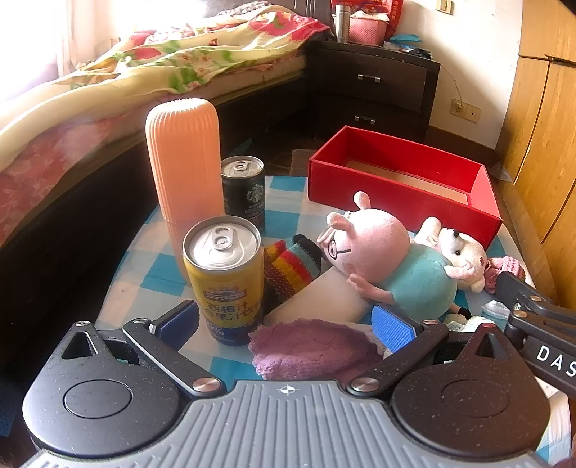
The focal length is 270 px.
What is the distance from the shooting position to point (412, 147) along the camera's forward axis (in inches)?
16.72

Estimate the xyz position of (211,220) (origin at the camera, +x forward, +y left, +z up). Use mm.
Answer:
(185, 54, 16)

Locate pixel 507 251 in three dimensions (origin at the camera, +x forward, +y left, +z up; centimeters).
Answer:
(31.1, -33.9, -1.3)

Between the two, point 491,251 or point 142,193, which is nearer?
point 491,251

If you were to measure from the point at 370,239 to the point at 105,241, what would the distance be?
1.547ft

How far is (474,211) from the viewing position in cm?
27.5

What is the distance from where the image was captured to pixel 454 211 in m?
0.289

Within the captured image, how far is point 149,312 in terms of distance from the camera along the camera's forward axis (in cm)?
24.4

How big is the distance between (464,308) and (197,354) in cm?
27.7

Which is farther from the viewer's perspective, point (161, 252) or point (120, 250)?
point (120, 250)

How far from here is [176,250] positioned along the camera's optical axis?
23.1 cm

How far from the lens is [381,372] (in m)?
0.065

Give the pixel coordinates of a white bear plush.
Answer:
[464,256]

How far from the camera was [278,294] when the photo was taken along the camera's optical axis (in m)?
0.250

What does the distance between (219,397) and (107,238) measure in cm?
50.8

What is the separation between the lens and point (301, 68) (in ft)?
3.023

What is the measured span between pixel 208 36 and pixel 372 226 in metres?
0.938

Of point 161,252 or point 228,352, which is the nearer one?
point 228,352
